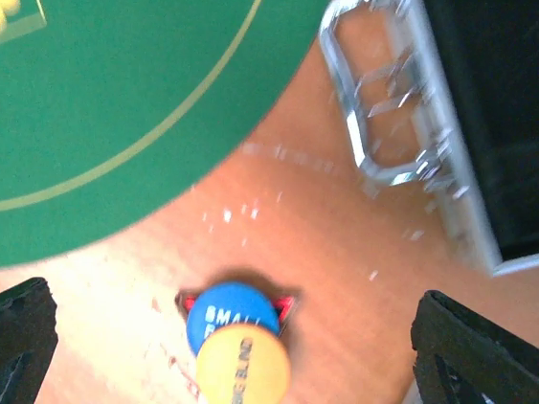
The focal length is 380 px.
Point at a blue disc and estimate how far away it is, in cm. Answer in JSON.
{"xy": [229, 303], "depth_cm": 19.5}
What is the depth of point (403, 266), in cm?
20.5
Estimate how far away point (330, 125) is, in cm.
21.1
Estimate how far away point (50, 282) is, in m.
0.216
